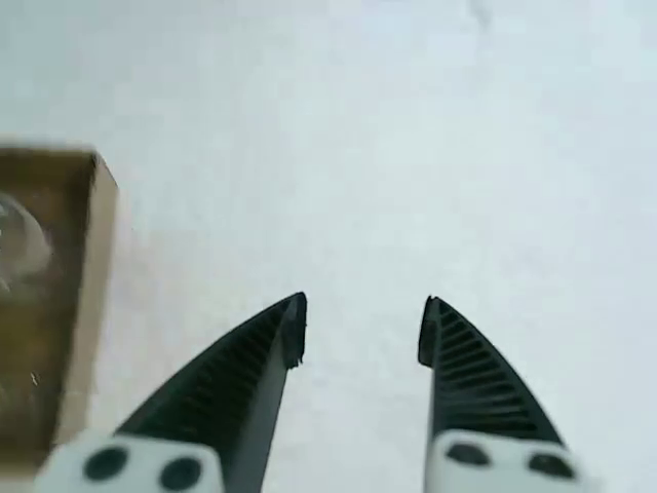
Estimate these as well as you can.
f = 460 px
depth of the box near (x=87, y=258): 0.233 m.
viewer distance to point (x=473, y=74): 0.364 m.
camera range to point (x=253, y=262): 0.279 m.
